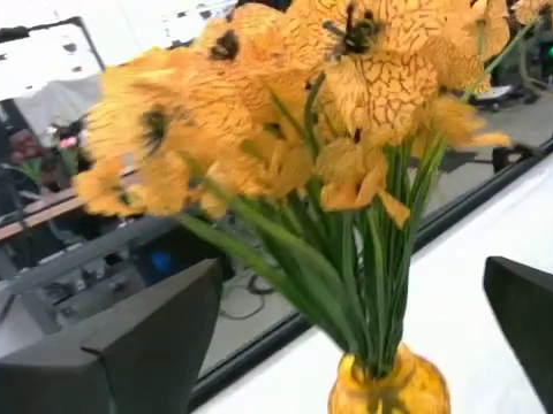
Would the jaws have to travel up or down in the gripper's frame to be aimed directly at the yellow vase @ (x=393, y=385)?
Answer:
down
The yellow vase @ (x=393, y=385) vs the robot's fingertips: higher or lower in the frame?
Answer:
lower
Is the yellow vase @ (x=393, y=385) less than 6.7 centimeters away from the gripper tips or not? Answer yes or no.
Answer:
no
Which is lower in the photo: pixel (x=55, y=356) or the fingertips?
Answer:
pixel (x=55, y=356)
